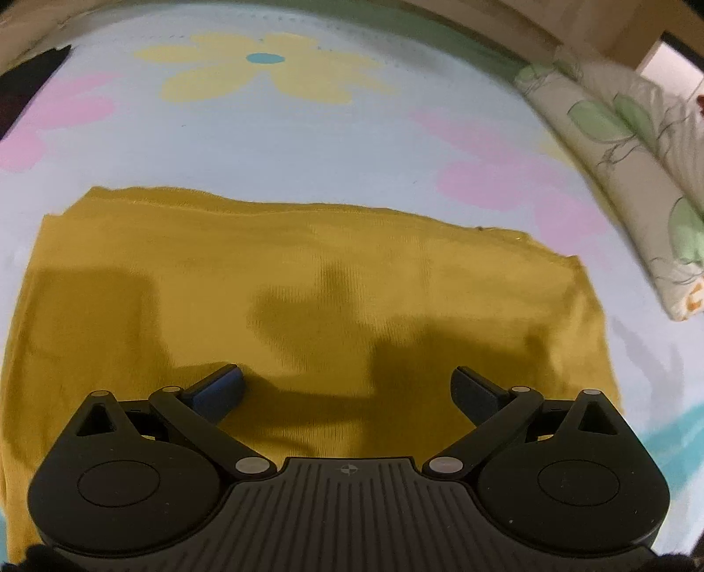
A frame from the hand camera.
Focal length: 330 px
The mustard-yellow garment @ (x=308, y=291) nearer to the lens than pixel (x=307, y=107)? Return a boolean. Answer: True
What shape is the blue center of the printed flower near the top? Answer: A small oval
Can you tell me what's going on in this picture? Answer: A black two-fingered gripper is poised over a mustard-yellow piece of fabric lying on a pale sheet printed with pastel flowers, with a leaf-patterned folded cloth or cushion off to the right.
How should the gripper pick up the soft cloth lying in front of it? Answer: Pinch a fold or an edge of the fabric gently between the fingers and lift it slowly.
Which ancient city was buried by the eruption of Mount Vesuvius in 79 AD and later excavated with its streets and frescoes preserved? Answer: It was Pompeii, a Roman city near modern Naples.
